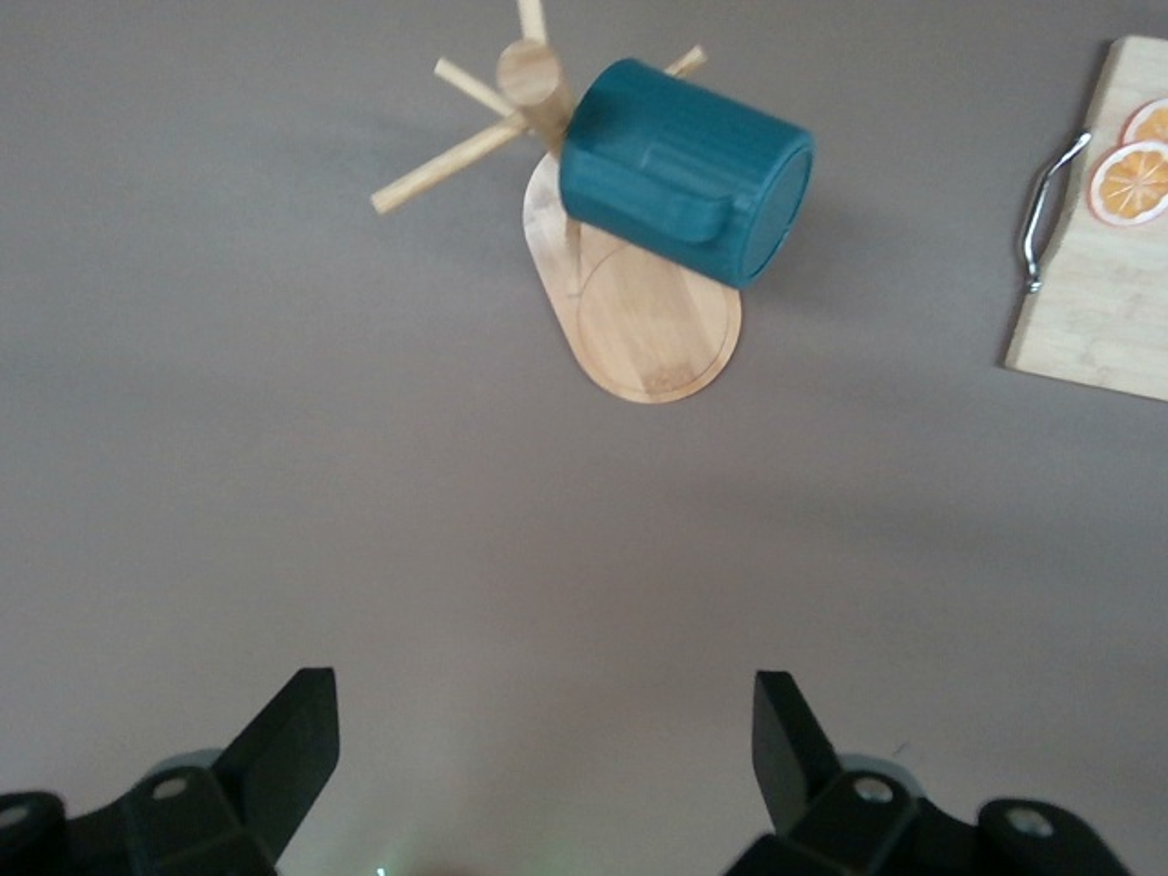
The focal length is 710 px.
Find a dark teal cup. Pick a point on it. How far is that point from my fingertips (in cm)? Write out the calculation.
Where the fingertips would meet: pixel (545, 713), depth ≈ 16.4 cm
Dark teal cup: pixel (683, 172), depth ≈ 29.4 cm
Ahead = object depth - fingertip depth = 29.4 - 16.4 = 13.0 cm
Right of the fingertips ≈ 4.9 cm
Down from the fingertips ≈ -17.6 cm
Total distance = √(ahead² + right² + down²) = √(13.0² + 4.9² + (-17.6)²) = 22.4 cm
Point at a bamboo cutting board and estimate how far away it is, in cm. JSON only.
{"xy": [1092, 329], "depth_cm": 53.2}
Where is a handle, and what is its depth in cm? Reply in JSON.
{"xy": [1081, 141], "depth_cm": 50.9}
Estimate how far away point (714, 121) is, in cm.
29.9
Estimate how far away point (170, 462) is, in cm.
62.9
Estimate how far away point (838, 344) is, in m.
0.56
